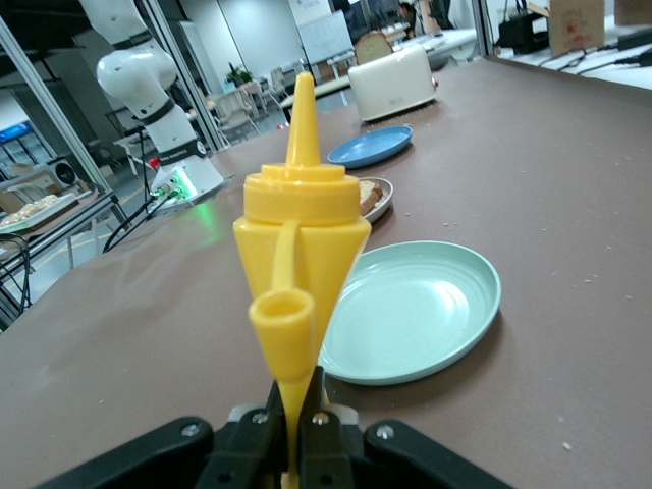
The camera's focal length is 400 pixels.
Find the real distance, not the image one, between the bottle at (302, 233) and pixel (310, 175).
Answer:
18 millimetres.
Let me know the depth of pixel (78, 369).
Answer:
510 millimetres.
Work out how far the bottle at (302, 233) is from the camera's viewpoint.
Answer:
118 millimetres.
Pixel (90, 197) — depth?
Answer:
1946 millimetres.
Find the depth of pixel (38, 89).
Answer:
1689 millimetres.
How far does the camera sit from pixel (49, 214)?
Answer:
1720 millimetres.
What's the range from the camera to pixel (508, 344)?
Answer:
317 millimetres.
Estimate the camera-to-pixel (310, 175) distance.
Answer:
120 millimetres.
